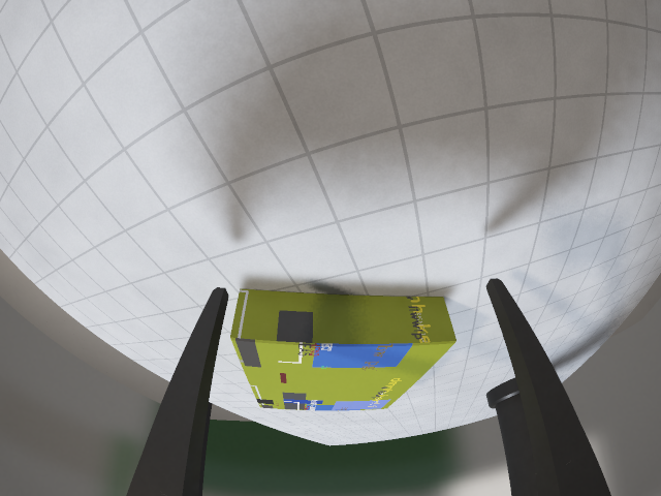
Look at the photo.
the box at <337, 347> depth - 11 cm
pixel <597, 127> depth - 7 cm
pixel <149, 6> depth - 5 cm
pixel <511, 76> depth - 6 cm
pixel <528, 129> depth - 7 cm
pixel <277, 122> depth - 7 cm
